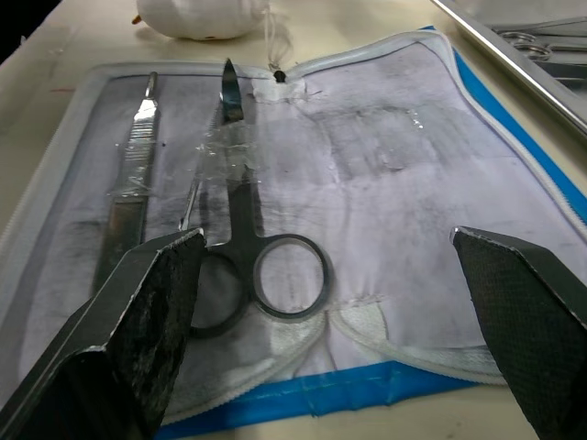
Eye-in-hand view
point-to-point distance the surface at (574, 243)–the surface at (341, 219) = 0.065 meters
distance the surface at (398, 202) to the surface at (330, 137) = 0.037 meters
more remote of the surface at (341, 219) and the surface at (330, 137) = The surface at (330, 137)
Euclidean the surface at (321, 185)–the surface at (423, 184) = 0.033 meters
